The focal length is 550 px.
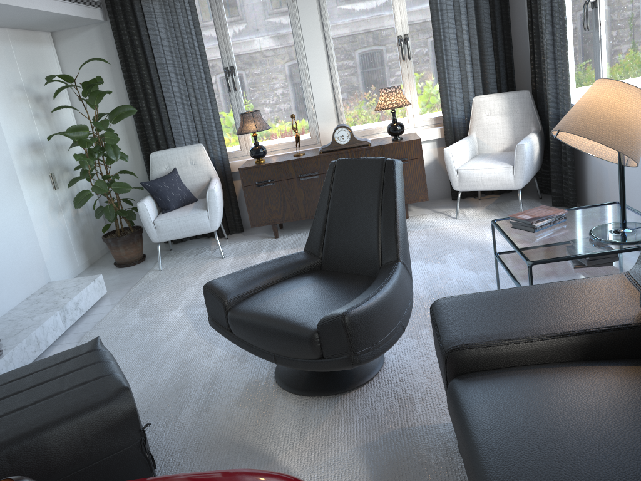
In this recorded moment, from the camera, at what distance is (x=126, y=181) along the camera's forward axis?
4.84m

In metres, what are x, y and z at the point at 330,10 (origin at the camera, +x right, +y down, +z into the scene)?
(0.08, -1.64, 4.39)

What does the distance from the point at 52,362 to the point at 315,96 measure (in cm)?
309

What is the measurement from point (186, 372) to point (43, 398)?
829 mm

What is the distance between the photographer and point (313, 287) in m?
2.32

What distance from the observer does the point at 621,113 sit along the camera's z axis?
1.91 metres

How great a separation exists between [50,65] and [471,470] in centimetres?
445

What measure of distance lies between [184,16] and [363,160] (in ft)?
8.49

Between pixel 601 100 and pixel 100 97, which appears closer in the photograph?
pixel 601 100

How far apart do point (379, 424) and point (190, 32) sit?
11.4ft

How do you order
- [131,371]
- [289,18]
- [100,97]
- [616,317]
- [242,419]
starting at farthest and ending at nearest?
[289,18] > [100,97] > [131,371] > [242,419] > [616,317]

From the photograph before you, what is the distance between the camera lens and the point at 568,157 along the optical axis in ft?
12.2

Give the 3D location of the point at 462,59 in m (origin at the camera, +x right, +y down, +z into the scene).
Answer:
(1.09, -1.22, 4.26)

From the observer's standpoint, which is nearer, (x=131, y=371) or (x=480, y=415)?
(x=480, y=415)

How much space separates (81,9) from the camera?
4.07m

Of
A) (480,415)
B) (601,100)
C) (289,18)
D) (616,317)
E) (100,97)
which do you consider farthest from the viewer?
(289,18)

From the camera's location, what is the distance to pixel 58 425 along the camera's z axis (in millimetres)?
1666

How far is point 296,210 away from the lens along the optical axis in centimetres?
431

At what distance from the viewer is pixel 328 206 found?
2.57 metres

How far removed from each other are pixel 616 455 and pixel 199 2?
4258 mm

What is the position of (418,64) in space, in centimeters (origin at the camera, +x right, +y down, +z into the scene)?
(79, -123, 446)

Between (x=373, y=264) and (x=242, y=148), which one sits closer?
(x=373, y=264)

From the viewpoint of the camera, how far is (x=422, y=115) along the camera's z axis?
4567 mm
